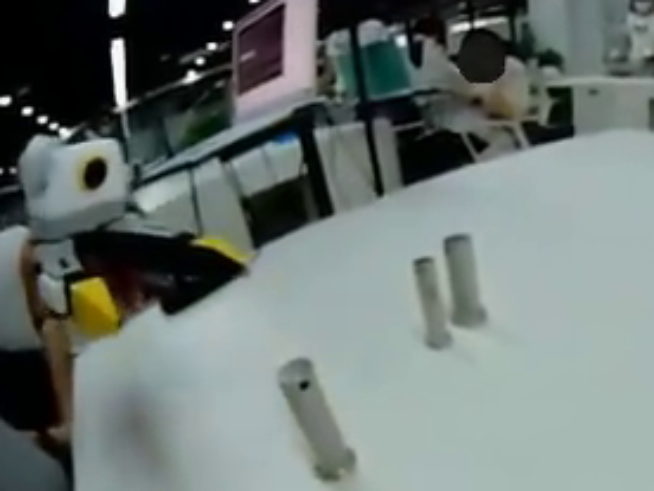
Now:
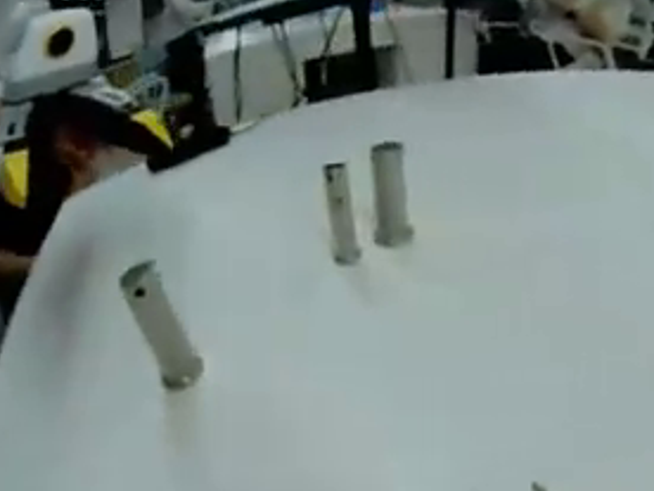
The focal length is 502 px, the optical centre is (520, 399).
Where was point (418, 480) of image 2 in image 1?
[611, 476]
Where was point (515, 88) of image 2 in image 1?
[474, 181]
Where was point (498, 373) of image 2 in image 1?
[623, 390]
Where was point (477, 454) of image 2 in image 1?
[643, 446]
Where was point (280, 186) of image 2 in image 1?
[324, 300]
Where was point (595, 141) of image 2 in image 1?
[578, 207]
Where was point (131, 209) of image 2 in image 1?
[168, 349]
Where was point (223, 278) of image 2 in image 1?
[323, 382]
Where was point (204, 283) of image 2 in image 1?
hidden
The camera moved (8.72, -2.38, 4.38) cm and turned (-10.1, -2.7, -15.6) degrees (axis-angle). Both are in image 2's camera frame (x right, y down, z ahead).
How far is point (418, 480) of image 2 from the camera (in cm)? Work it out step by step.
Same point in image 1: (611, 476)
Lens distortion: small
Without the rotation = (611, 476) rotated by (10.1, 2.7, 15.6) degrees = (622, 413)
Parallax in x = 622 − 418 = 204 px
Pixels from centre = 622 − 520 = 102 px
Depth = (focal length × move right − pixels from centre × move ahead) ÷ parallax = (502 × 8.72 − 102 × 4.38) ÷ 204 = (4377.44 − 446.76) ÷ 204 = 3930.68 ÷ 204 = 19.3 cm
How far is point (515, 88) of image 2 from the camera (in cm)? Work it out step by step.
Same point in image 1: (474, 181)
Lens distortion: too large to triangulate
Depth ≈ 61.1 cm
